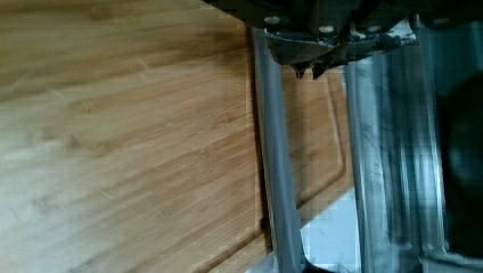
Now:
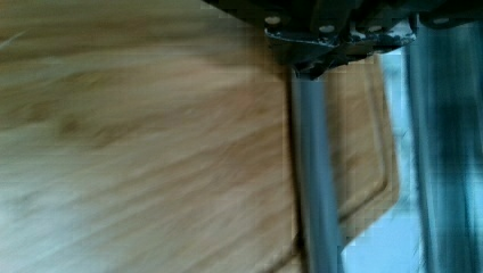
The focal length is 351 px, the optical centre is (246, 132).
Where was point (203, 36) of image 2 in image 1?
[179, 61]
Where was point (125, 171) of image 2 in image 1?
[120, 174]
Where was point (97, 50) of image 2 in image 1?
[93, 81]
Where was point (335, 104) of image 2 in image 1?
[297, 107]
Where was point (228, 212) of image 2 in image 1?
[204, 202]
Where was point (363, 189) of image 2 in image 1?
[324, 178]
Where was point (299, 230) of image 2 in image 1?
[263, 214]
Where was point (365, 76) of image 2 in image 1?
[325, 82]
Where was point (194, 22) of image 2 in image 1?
[171, 49]
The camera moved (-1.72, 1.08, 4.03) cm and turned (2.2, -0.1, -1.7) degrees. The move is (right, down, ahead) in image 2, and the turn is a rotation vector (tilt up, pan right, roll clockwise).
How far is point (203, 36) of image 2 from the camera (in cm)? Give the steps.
In image 1: (179, 61)
Lens distortion: small
Corrected for the turn = (179, 61) rotated by (-2.2, 0.1, 1.7) degrees = (182, 73)
Shift in y = 73 - 36 = 37 px
Pixels from centre = 73 - 132 = -59 px
Depth = (focal length × move down - pixels from centre × move ahead) / shift = (351 × 1.08 - (-59) × 4.03) / 37 = (379.08 - (-237.77)) / 37 = 616.85 / 37 = 16.7 cm
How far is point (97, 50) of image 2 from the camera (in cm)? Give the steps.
In image 1: (93, 81)
Lens distortion: small
Corrected for the turn = (93, 81) rotated by (-2.2, 0.1, 1.7) degrees = (96, 90)
Shift in y = 90 - 50 = 40 px
Pixels from centre = 90 - 132 = -42 px
Depth = (focal length × move down - pixels from centre × move ahead) / shift = (351 × 1.08 - (-42) × 4.03) / 40 = (379.08 - (-169.26)) / 40 = 548.34 / 40 = 13.7 cm
